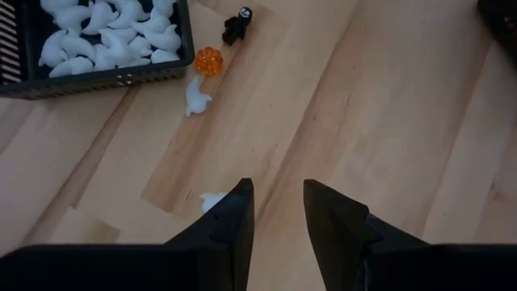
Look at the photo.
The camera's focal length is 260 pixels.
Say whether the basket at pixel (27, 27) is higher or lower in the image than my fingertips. higher
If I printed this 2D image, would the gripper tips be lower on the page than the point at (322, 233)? no
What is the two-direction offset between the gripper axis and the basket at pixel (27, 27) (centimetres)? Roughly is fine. left 20, up 8
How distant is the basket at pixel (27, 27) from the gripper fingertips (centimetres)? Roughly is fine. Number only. 26
